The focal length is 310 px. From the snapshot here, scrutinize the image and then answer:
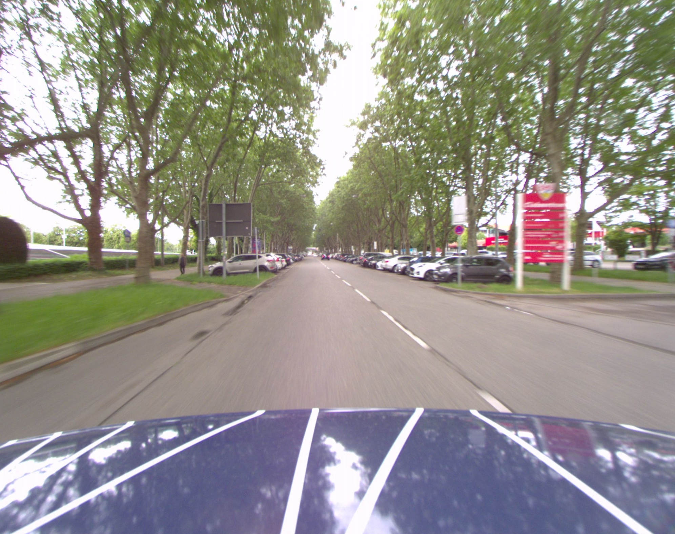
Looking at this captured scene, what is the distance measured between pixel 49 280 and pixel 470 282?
21.9 meters

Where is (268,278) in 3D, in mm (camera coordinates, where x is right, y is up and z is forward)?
(-3868, -607, 16689)

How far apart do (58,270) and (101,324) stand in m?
16.9

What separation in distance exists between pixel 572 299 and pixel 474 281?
15.1 ft

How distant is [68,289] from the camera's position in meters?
13.5

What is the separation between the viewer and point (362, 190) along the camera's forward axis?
4345cm

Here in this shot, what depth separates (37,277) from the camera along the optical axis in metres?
16.1

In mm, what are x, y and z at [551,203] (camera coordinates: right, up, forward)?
(7783, 2355, 11848)

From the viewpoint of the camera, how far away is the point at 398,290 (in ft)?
46.0

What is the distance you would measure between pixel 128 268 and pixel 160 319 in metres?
22.1

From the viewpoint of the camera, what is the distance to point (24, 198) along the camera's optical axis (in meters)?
16.6

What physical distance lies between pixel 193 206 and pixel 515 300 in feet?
114

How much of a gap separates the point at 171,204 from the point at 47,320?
118ft

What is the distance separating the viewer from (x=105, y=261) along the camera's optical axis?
71.2 feet

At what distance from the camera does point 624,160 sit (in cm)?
1761

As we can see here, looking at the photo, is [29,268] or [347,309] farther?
[29,268]

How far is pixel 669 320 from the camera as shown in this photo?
8.34 metres

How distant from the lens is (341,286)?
15102 millimetres

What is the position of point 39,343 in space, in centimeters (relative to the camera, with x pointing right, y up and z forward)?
(-483, -123, 468)

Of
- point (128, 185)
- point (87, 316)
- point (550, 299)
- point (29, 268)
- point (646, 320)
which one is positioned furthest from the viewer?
point (128, 185)

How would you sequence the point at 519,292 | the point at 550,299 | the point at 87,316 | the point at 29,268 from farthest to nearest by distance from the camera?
the point at 29,268, the point at 519,292, the point at 550,299, the point at 87,316

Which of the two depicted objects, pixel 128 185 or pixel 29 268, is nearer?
pixel 29 268
